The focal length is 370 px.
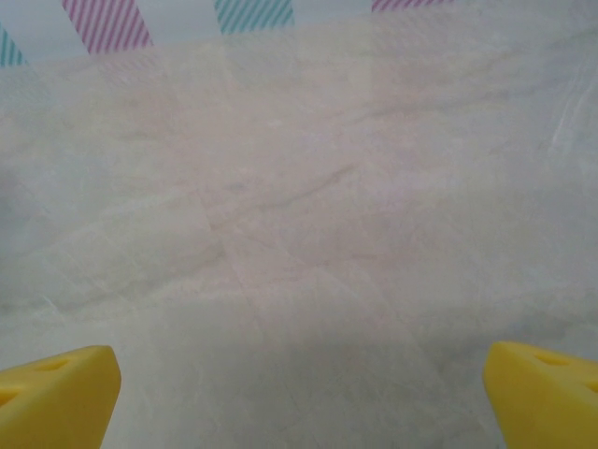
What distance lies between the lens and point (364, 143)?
0.802 ft

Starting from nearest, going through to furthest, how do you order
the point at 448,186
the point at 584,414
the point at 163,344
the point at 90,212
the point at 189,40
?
the point at 584,414 → the point at 163,344 → the point at 448,186 → the point at 90,212 → the point at 189,40

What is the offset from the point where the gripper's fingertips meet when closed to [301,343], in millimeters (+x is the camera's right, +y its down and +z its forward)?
(1, 17, 68)

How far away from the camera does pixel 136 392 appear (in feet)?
0.52

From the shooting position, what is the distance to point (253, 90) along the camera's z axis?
0.32 m

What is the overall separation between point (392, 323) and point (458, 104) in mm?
176

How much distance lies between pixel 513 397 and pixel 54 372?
0.10 metres

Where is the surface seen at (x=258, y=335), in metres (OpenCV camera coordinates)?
(-0.016, 0.050, 0.167)

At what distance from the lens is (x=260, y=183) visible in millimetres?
234

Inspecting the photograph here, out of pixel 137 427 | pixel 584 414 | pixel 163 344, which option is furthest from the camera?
pixel 163 344

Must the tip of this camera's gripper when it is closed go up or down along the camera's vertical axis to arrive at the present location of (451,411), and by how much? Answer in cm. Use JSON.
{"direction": "down", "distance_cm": 3.3}

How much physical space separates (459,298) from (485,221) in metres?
0.05

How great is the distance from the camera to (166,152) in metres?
0.27

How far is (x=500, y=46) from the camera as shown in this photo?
0.30 metres

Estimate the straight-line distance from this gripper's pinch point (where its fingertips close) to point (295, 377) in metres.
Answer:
0.07

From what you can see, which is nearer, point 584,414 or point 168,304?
point 584,414

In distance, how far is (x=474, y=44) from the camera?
1.013ft

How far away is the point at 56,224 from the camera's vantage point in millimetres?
240

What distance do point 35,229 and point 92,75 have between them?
0.23 meters

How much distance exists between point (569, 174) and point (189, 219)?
0.22m

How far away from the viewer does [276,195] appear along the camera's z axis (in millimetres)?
225

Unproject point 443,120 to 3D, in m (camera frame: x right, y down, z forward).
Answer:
(0.101, -0.072, 0.248)

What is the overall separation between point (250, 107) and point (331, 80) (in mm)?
71

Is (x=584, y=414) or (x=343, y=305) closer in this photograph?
(x=584, y=414)

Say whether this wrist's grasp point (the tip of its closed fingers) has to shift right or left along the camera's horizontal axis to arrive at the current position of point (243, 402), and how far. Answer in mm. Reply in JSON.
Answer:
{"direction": "left", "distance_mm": 22}

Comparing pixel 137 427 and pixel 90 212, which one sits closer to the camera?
pixel 137 427

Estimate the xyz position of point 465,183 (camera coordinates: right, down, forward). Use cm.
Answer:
(9.7, -2.4, 20.7)
